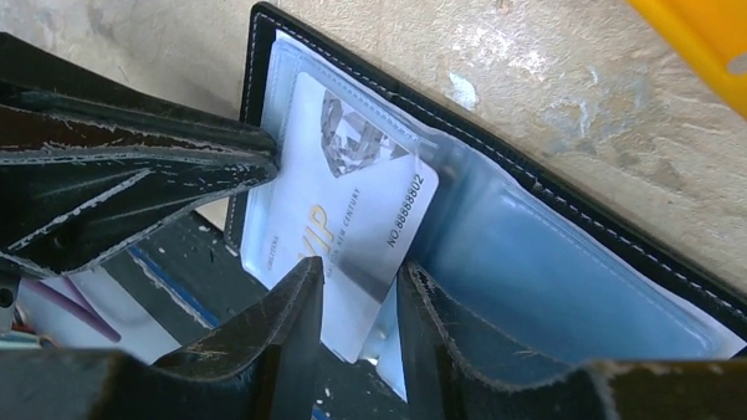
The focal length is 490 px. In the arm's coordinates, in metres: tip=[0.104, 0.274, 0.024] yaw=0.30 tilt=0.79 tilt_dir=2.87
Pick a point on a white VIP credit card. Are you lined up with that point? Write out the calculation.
White VIP credit card: at (353, 189)
Where the gripper would land if lowered straight down: (361, 266)
Error right in the image ≈ -0.003 m
Error up in the image ≈ 0.024 m
Image right, in the arm's axes = (cos(yaw), sin(yaw)) = (cos(0.30), sin(0.30)) = (0.955, 0.296)
Image up, in the arm's axes = (-sin(yaw), cos(yaw)) = (-0.296, 0.955)
Move = error right × image right + error up × image up = -0.003 × (0.955, 0.296) + 0.024 × (-0.296, 0.955) = (-0.010, 0.022) m
Target = tip + move = (0.104, 0.274) + (-0.010, 0.022) = (0.094, 0.296) m
Length of the move = √((-0.010)² + 0.022²) = 0.024 m
Lined up (within 0.02 m)? 0.024 ≥ 0.02, so no
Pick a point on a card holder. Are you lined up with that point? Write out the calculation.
Card holder: at (552, 270)
Where the gripper would land if lowered straight down: (361, 266)
Error right in the image ≈ 0.054 m
Error up in the image ≈ 0.018 m
Image right, in the arm's axes = (cos(yaw), sin(yaw)) = (cos(0.30), sin(0.30)) = (0.955, 0.296)
Image up, in the arm's axes = (-sin(yaw), cos(yaw)) = (-0.296, 0.955)
Move = error right × image right + error up × image up = 0.054 × (0.955, 0.296) + 0.018 × (-0.296, 0.955) = (0.046, 0.033) m
Target = tip + move = (0.104, 0.274) + (0.046, 0.033) = (0.150, 0.307) m
Length of the move = √(0.046² + 0.033²) = 0.057 m
Lined up (within 0.02 m)? 0.057 ≥ 0.02, so no
